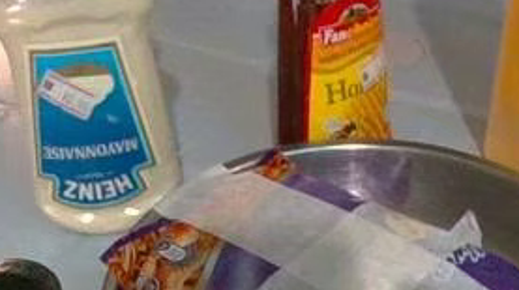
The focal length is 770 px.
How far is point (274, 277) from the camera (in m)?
0.24
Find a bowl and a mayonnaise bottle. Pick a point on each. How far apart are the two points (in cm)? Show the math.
Bowl: pixel (433, 184), depth ≈ 29.1 cm
Mayonnaise bottle: pixel (70, 2), depth ≈ 26.8 cm
Difference in the image plane ≈ 14.7 cm
Depth difference = 29.1 - 26.8 = 2.3 cm
Straight-line distance = sqrt(difference in the image plane^2 + depth difference^2) = sqrt(14.7^2 + 2.3^2) = 14.9 cm
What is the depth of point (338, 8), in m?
0.30
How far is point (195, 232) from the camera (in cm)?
25.7
